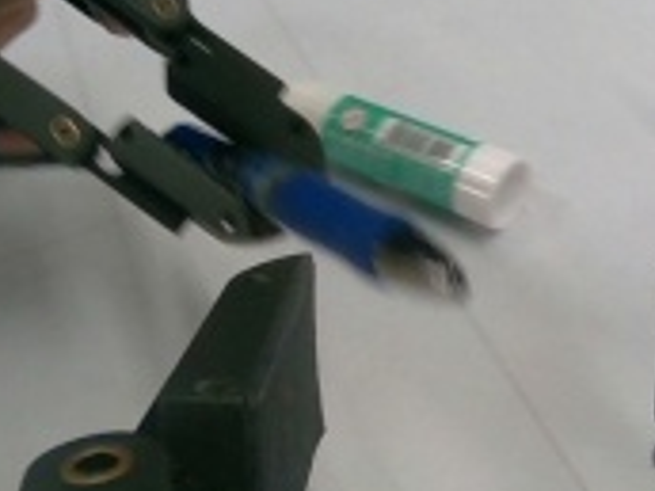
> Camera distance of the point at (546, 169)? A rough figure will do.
29 centimeters
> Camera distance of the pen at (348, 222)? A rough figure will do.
14 centimeters
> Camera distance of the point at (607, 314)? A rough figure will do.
24 centimeters
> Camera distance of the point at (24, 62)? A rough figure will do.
40 centimeters
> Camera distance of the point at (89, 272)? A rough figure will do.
29 centimeters
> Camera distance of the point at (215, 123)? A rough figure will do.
18 centimeters
